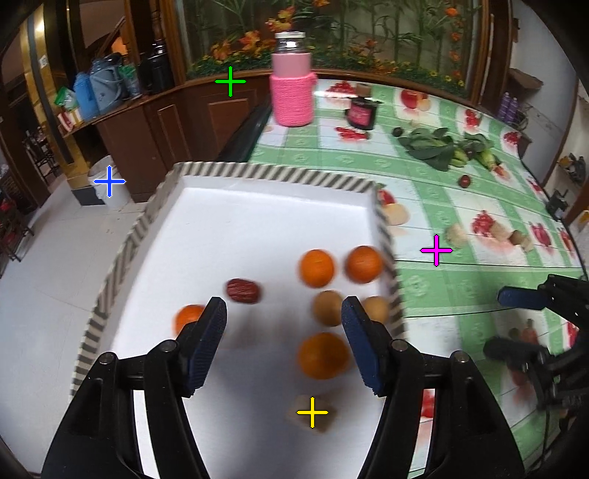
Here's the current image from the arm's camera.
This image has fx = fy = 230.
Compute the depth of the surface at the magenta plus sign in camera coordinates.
209 mm
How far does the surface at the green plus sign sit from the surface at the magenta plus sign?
1227 mm
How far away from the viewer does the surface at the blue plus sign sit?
1235 mm
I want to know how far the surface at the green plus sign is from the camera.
963 mm
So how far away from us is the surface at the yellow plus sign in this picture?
105 mm
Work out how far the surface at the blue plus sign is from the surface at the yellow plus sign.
1783 mm
